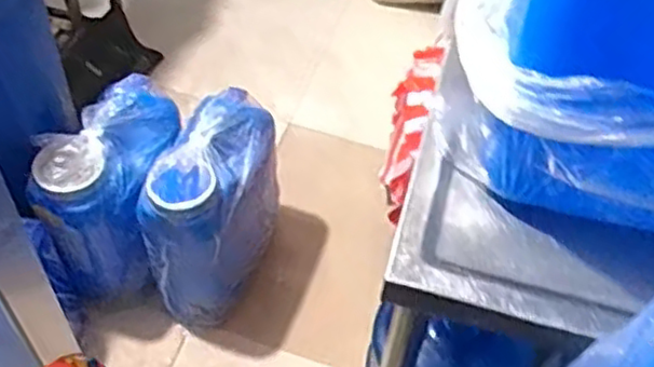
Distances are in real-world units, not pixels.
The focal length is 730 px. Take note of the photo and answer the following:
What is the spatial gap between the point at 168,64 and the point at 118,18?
18.4cm

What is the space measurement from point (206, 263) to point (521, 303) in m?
0.83

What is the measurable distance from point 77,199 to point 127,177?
0.10 m

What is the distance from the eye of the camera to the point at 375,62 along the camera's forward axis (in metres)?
2.02

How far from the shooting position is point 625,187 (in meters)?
0.58

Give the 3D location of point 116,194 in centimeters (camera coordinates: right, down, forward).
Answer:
(-38.1, 2.0, 131.0)

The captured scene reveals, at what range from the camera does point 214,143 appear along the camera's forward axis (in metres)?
1.34

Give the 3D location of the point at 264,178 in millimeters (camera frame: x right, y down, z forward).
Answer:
(-120, -9, 1403)

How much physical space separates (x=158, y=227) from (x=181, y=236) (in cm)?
4.8

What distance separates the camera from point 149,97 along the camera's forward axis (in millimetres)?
1383

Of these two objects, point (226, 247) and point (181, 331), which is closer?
point (226, 247)

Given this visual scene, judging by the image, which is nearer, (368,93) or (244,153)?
(244,153)

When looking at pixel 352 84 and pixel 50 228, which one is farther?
pixel 352 84

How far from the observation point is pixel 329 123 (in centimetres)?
198.8

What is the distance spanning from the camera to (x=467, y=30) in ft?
2.15

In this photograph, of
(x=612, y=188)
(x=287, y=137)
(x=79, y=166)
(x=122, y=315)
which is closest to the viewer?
(x=612, y=188)

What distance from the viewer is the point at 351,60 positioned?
2.06 meters

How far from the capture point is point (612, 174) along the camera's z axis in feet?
1.89

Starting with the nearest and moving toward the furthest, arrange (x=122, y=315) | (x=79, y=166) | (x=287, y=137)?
(x=79, y=166) → (x=122, y=315) → (x=287, y=137)

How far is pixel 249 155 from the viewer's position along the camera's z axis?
1.36 metres

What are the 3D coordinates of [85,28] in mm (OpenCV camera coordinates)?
(-667, -428, 1995)

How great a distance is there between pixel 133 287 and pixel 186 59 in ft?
2.64

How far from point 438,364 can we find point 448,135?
52.8cm
